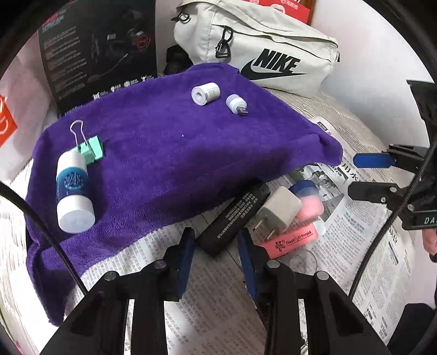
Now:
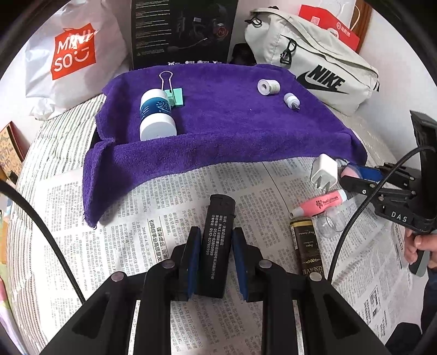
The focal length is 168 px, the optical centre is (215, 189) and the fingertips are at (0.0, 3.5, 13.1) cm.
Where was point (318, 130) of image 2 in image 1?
[276, 133]
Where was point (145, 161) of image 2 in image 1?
[72, 260]
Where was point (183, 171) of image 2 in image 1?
[114, 254]
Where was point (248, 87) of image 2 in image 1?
[181, 101]
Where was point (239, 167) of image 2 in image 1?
[173, 230]
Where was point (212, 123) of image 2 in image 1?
[136, 175]
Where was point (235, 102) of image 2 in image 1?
[166, 129]
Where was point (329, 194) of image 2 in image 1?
[297, 231]
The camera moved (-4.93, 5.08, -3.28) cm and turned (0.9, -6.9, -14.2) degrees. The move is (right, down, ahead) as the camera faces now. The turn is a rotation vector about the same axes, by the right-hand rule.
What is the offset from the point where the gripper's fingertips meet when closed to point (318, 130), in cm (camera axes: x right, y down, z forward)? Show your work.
Same point in image 1: (276, 133)
Lens distortion: too large to triangulate
Depth ≈ 22.2 cm
Right of the camera ≈ 16.6 cm
Down from the camera ≈ -9.6 cm
From the fingertips = (right, down, depth) − fingertips = (16.6, -9.6, 22.2) − (0.0, 3.5, 13.1) = (16.6, -13.1, 9.1) cm
Between the fingers? no
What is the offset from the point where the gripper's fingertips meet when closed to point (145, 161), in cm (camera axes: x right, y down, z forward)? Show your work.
Same point in image 1: (72, 260)
Lens distortion: too large to triangulate
Depth ≈ 12.8 cm
Right of the camera ≈ -5.7 cm
Down from the camera ≈ -2.3 cm
From the fingertips = (right, down, depth) − fingertips = (-5.7, -2.3, 12.8) − (0.0, 3.5, 13.1) = (-5.7, -5.8, -0.3) cm
Between the fingers? no
